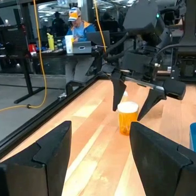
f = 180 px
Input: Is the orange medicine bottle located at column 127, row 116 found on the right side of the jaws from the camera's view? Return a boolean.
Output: True
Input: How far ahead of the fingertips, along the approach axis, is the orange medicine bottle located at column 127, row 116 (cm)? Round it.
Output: 25 cm
